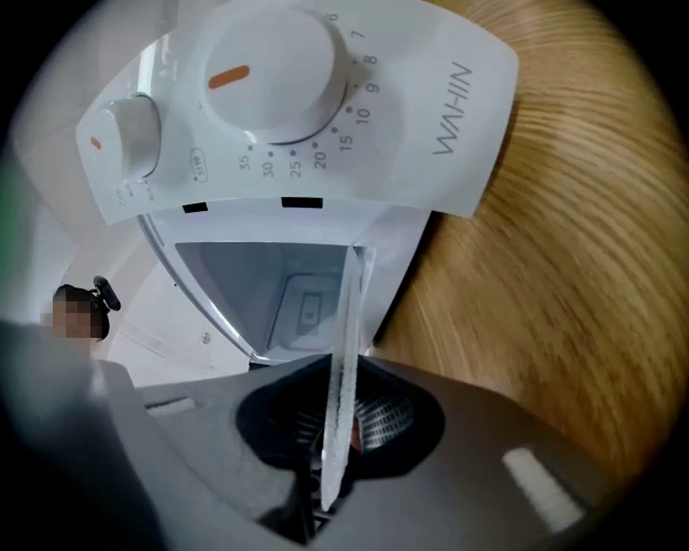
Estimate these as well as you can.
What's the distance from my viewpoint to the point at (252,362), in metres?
The distance between the lens and the point at (252,362) is 0.30 m.
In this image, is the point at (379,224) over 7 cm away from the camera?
yes
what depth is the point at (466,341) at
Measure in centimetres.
The point at (466,341) appears at a camera distance of 7 cm.
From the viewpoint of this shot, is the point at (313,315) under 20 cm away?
no
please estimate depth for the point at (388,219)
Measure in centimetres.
The point at (388,219) has a depth from the camera of 9 cm.
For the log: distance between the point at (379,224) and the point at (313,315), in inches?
As the crow flies, the point at (379,224) to the point at (313,315) is 13 in.
